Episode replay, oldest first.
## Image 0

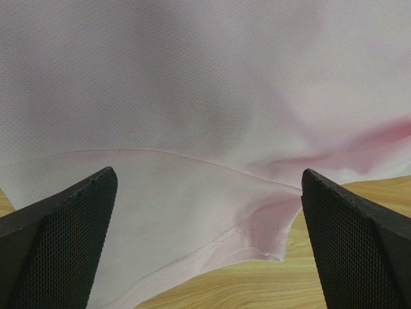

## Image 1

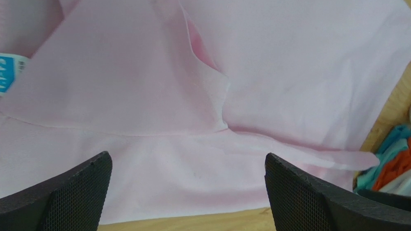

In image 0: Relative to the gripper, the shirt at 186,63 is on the left.
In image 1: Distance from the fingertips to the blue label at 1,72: 0.120 m.
